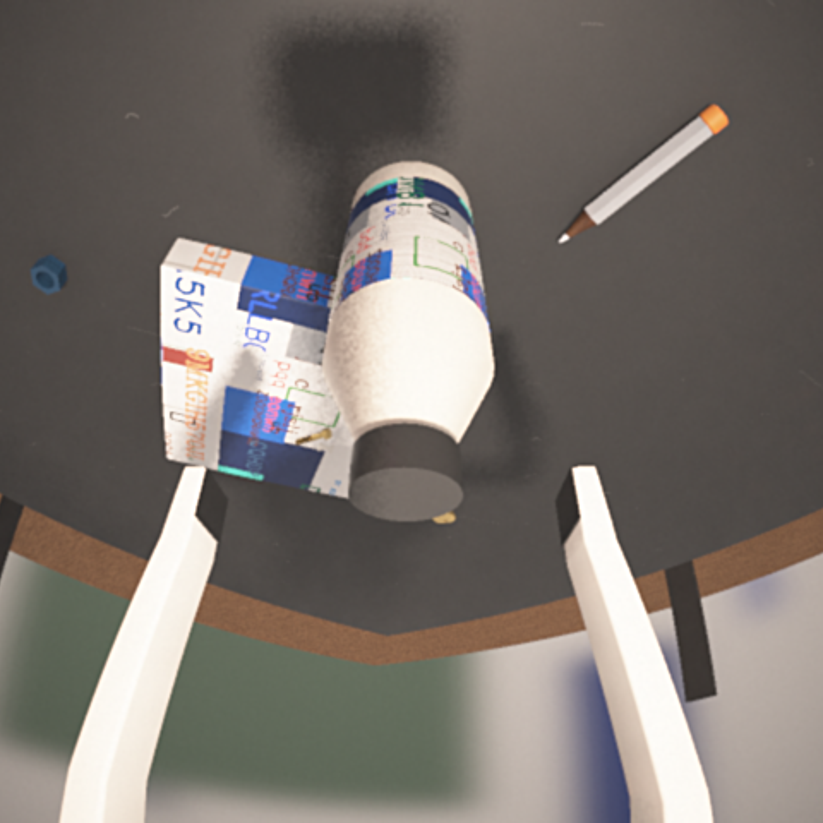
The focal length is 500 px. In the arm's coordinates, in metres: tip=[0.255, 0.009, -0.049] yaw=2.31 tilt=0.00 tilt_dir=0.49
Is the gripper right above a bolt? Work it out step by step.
Bolt: pixel (323, 434)
Where the gripper would land: (387, 463)
Gap right in the picture ≈ -0.049 m
Gap up in the picture ≈ -0.125 m (as if seen from straight overhead; perspective puts the point's pixel above the landing spot)
Picture right, in the arm's axes = (cos(yaw), sin(yaw)) = (cos(2.31), sin(2.31)) = (-0.674, 0.739)
Picture up, in the arm's axes = (-sin(yaw), cos(yaw)) = (-0.739, -0.674)
Move = gap right × picture right + gap up × picture up = -0.049 × (-0.674, 0.739) + (-0.125) × (-0.739, -0.674) = (0.125, 0.048) m
Goal = tip + move = (0.255, 0.009) + (0.125, 0.048) = (0.380, 0.057) m
Length of the move = √(0.125² + 0.048²) = 0.134 m
Lined up (within 0.02 m)? 0.134 ≥ 0.02, so no
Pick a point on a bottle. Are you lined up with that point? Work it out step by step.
Bottle: pixel (408, 342)
Where the gripper would land: (387, 463)
Gap right in the picture ≈ 0.007 m
Gap up in the picture ≈ 0.026 m
Picture right, in the arm's axes = (cos(yaw), sin(yaw)) = (cos(2.31), sin(2.31)) = (-0.674, 0.739)
Picture up, in the arm's axes = (-sin(yaw), cos(yaw)) = (-0.739, -0.674)
Move = gap right × picture right + gap up × picture up = 0.007 × (-0.674, 0.739) + 0.026 × (-0.739, -0.674) = (-0.024, -0.012) m
Goal = tip + move = (0.255, 0.009) + (-0.024, -0.012) = (0.231, -0.003) m
Length of the move = √((-0.024)² + (-0.012)²) = 0.027 m
Lined up (within 0.02 m)? 0.027 ≥ 0.02, so no
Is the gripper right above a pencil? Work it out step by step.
Pencil: pixel (648, 170)
Where the gripper would land: (387, 463)
Gap right in the picture ≈ 0.107 m
Gap up in the picture ≈ 0.039 m
Picture right, in the arm's axes = (cos(yaw), sin(yaw)) = (cos(2.31), sin(2.31)) = (-0.674, 0.739)
Picture up, in the arm's axes = (-sin(yaw), cos(yaw)) = (-0.739, -0.674)
Move = gap right × picture right + gap up × picture up = 0.107 × (-0.674, 0.739) + 0.039 × (-0.739, -0.674) = (-0.101, 0.053) m
Goal = tip + move = (0.255, 0.009) + (-0.101, 0.053) = (0.154, 0.062) m
Length of the move = √((-0.101)² + 0.053²) = 0.114 m
Lined up (within 0.02 m)? 0.114 ≥ 0.02, so no
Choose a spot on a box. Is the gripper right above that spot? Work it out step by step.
Box: pixel (249, 369)
Where the gripper would land: (387, 463)
Gap right in the picture ≈ -0.082 m
Gap up in the picture ≈ -0.071 m (as if seen from straight overhead; perspective puts the point's pixel above the landing spot)
Picture right, in the arm's axes = (cos(yaw), sin(yaw)) = (cos(2.31), sin(2.31)) = (-0.674, 0.739)
Picture up, in the arm's axes = (-sin(yaw), cos(yaw)) = (-0.739, -0.674)
Move = gap right × picture right + gap up × picture up = -0.082 × (-0.674, 0.739) + (-0.071) × (-0.739, -0.674) = (0.108, -0.013) m
Goal = tip + move = (0.255, 0.009) + (0.108, -0.013) = (0.363, -0.004) m
Length of the move = √(0.108² + (-0.013)²) = 0.109 m
Lined up (within 0.02 m)? 0.109 ≥ 0.02, so no
